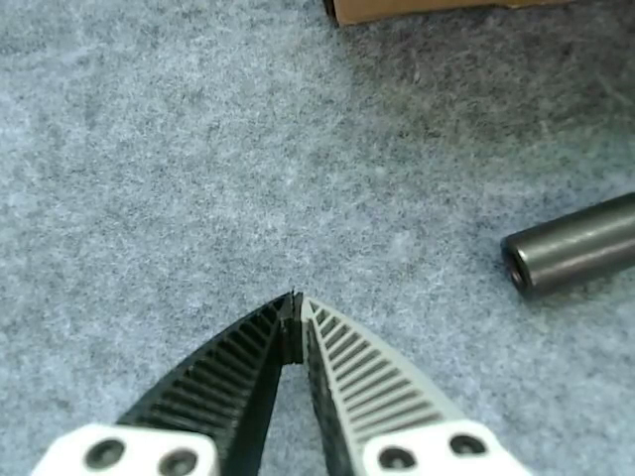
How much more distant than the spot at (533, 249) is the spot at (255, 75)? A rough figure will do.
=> 3 centimetres
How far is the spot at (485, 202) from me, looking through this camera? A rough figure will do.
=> 13 centimetres
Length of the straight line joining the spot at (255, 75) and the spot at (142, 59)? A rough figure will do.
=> 4 centimetres
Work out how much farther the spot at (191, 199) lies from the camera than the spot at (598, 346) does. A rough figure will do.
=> 2 centimetres
